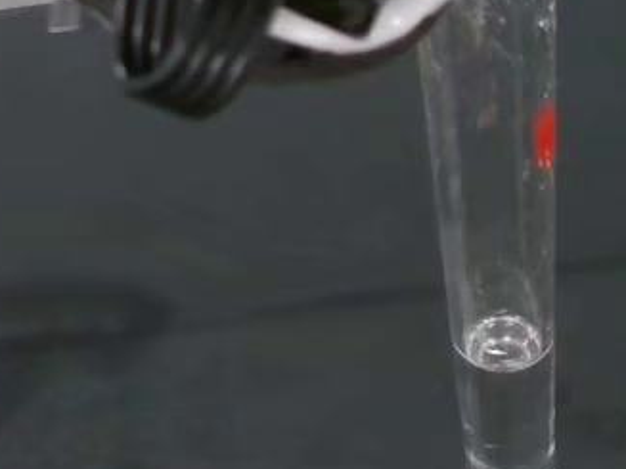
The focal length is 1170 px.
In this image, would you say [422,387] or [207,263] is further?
[207,263]

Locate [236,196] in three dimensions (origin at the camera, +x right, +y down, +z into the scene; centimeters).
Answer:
(-4.1, -2.1, 62.6)

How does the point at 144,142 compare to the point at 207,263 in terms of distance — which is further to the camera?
the point at 144,142

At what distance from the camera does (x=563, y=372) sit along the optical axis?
52.0 centimetres

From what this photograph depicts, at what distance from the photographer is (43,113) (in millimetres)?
693

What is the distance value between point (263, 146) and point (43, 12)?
0.733 feet

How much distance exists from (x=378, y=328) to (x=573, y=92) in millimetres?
220

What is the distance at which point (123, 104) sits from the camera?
0.698 m

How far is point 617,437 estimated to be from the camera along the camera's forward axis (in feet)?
1.607

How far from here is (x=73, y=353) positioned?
1.771ft

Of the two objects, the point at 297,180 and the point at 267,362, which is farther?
the point at 297,180

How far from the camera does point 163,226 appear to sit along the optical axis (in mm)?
607

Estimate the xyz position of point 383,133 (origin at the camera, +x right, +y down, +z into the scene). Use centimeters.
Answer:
(4.0, -5.7, 66.3)

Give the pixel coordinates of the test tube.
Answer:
(506, 261)

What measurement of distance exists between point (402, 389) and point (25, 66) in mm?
358

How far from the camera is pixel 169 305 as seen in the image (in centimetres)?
56.2

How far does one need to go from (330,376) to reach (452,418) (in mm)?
58

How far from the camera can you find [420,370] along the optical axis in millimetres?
522
